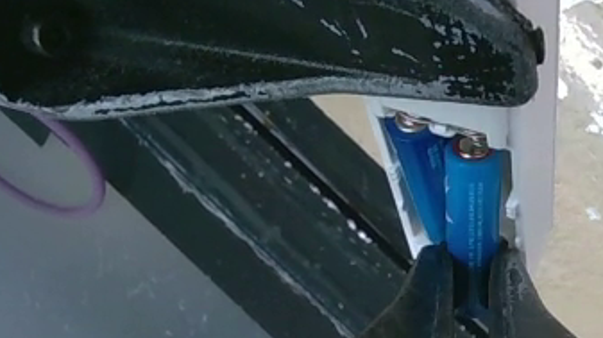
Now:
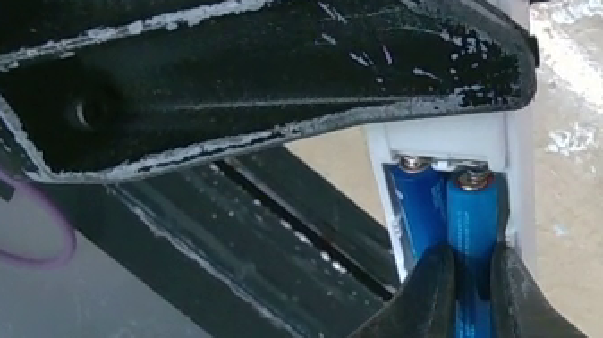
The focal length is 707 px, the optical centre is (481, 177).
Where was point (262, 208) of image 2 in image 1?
[292, 171]
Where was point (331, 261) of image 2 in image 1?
[357, 231]
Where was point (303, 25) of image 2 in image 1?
moved
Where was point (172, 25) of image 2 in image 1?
moved
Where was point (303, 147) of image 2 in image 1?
[339, 111]
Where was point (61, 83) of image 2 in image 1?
moved
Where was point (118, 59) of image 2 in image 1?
moved
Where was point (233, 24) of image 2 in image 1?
moved
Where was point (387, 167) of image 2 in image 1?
moved
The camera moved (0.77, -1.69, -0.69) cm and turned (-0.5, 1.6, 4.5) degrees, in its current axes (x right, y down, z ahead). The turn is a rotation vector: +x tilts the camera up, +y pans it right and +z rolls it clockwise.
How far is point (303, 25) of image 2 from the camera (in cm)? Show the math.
Same point in image 1: it moved, so can't triangulate
Estimated depth ~ 10.5 cm
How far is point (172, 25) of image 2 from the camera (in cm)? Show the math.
Same point in image 1: it moved, so can't triangulate
Estimated depth ~ 10.4 cm
